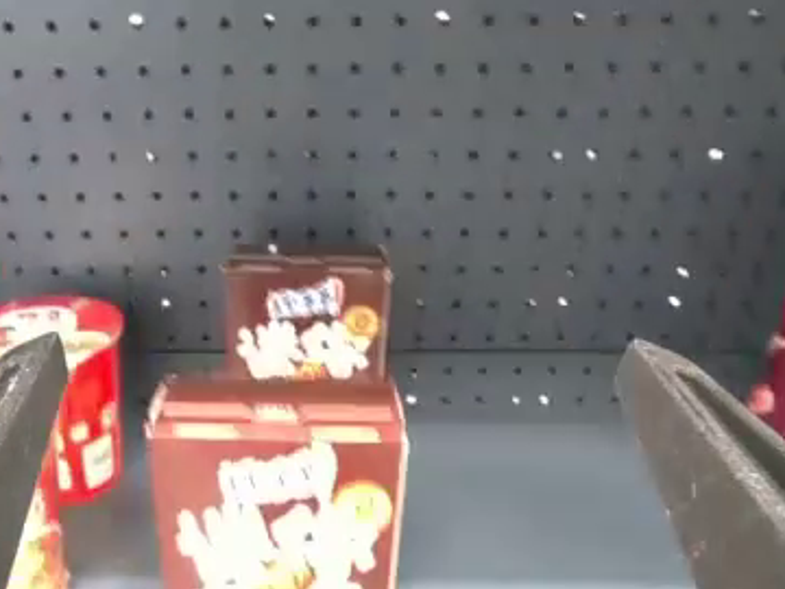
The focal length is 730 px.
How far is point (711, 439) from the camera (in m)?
0.085
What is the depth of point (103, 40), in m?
0.403
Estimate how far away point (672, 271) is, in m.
0.478
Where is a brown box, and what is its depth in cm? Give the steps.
Location: (278, 454)
Edges: (159, 544), (397, 550)
Apparent span = √((397 - 159)² + (550 - 544)²) = 238 px
Physical span ≈ 8.8 cm
Distance = focal length · physical span / apparent span = 730 · 8.8 / 238 = 27.0 cm
